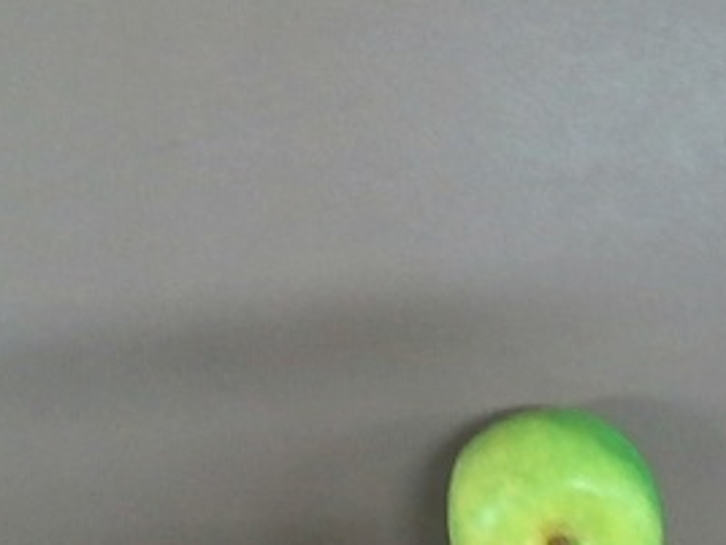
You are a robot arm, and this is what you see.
Estimate how far from the lens the spot at (434,123) is.

Approximately 40.8 cm.

Find the distance between the spot at (386,112) and the camera.

I'd estimate 41.1 cm.

From where this photo was taken, how far away is the spot at (632,364)?

Close to 40.1 cm.

How far are the spot at (632,364) and the spot at (654,71) from each other?

They're about 11.0 cm apart.

What distance separates the spot at (247,147) from the camera?

Its depth is about 42.0 cm.

